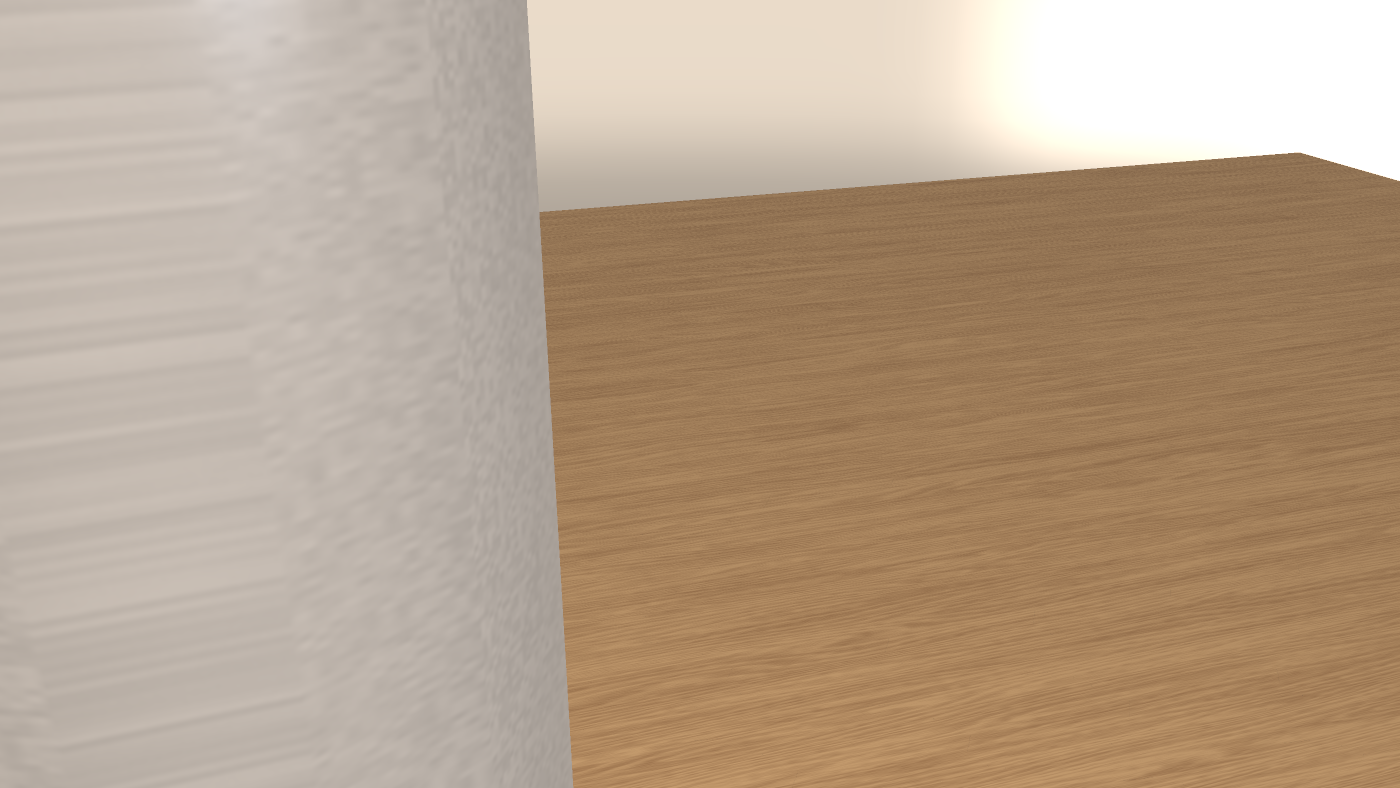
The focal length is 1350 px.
**Question:** how far away is point <309, 715> from the camera in this shot
(Unit: centimetres) No need to be exact.
**Answer:** Point <309, 715> sits about 11 centimetres away.

**Question:** Estimate the camera's range to point <419, 426>. (Unit: centimetres) No need to be exact.
**Answer:** Depth: 11 centimetres.

**Question:** Point <1349, 614> and point <160, 462>: distance (centimetres)? No need to be exact.
**Answer:** 247 centimetres

**Question:** Seen from the camera, which is farther off, point <1349, 614> or point <160, 462>?
**Answer:** Point <1349, 614>.

**Question:** What's the camera's distance to point <1346, 584> (centimetres)? No need to be exact.
**Answer:** Depth: 236 centimetres.

**Question:** I'm wondering how far point <250, 57> is from point <419, 426>. (Unit: centimetres) No need to be exact.
**Answer:** Around 3 centimetres.

**Question:** Calculate the distance from point <1366, 382> to point <1346, 584>. (Unit: centimetres) No need to be exact.
**Answer:** Roughly 107 centimetres in a straight line.

**Question:** Can you tell how far point <1366, 382> is from the camera (centimetres)? No need to be exact.
**Answer:** Its depth is about 325 centimetres.

